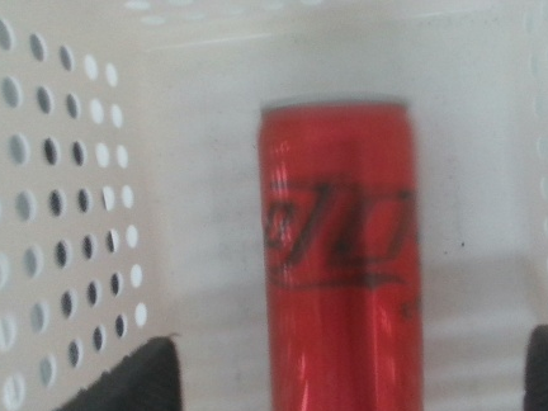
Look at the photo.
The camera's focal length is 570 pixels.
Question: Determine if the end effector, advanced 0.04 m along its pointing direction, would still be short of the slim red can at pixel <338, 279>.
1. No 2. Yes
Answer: 2

